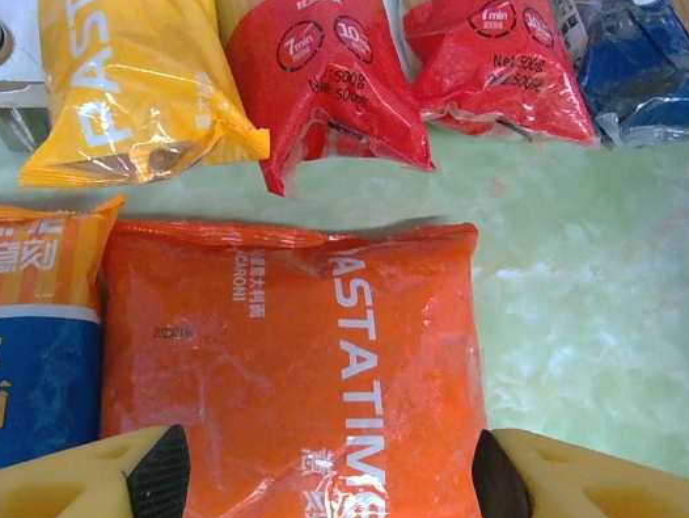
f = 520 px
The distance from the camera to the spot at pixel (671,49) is 9.6 in.
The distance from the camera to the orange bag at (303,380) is 7.7 in.
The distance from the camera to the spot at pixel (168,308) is 8.1 in.
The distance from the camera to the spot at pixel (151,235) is 9.3 in.
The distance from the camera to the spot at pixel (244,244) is 9.7 in.
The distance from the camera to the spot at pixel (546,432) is 10.6 in.
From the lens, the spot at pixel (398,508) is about 7.5 in away.
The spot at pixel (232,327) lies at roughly 8.0 in from the camera.
